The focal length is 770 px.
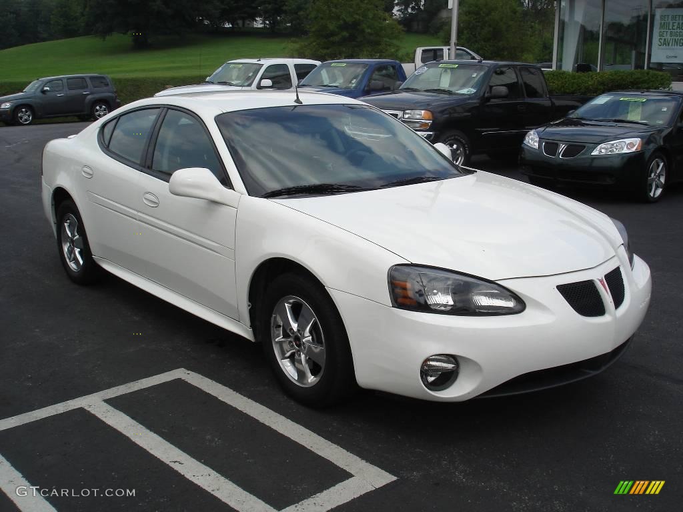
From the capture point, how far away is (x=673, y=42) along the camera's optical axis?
22969 millimetres

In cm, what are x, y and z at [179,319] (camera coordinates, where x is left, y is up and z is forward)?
(116, -45, 550)

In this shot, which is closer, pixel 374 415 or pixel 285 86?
pixel 374 415

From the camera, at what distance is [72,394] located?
424cm

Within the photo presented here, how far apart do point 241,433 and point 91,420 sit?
803mm

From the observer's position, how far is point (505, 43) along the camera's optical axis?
38.1m

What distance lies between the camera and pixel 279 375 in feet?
13.6

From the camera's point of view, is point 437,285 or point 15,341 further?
point 15,341

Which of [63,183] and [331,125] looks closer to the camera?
[331,125]

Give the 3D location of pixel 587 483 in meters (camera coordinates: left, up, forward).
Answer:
(-1.06, -0.98, 3.29)

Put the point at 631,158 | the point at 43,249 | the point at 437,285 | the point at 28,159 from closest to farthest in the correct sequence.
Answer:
the point at 437,285
the point at 43,249
the point at 631,158
the point at 28,159

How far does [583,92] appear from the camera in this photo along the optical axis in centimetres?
1919

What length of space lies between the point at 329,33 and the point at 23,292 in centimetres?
2902

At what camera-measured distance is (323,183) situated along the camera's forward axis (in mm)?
4418

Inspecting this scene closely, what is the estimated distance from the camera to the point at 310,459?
3.49 m

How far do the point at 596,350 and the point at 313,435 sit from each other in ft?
4.62

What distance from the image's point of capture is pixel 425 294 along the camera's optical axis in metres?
3.45

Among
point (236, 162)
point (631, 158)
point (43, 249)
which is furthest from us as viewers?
point (631, 158)

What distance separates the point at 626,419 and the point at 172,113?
3.36 metres

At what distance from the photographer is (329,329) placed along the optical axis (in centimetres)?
371

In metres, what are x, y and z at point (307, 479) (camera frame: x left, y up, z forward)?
(0.15, -0.97, 3.32)

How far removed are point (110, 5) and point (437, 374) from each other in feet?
266

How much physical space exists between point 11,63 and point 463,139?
66.8 meters
